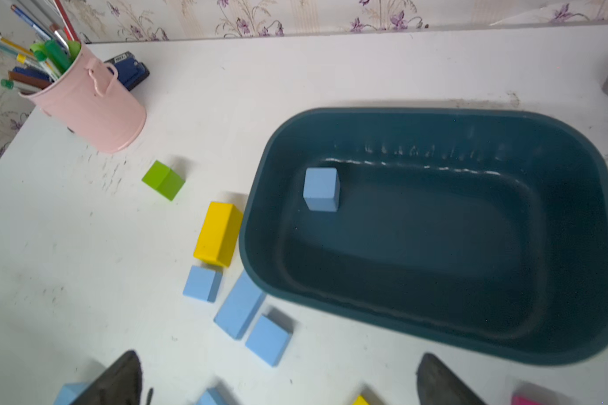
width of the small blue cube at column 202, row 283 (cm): 3.4
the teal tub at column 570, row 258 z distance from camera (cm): 20.8
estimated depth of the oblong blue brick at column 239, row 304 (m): 0.280
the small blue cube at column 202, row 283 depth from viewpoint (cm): 30.0
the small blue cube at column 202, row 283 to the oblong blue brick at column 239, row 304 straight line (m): 0.047
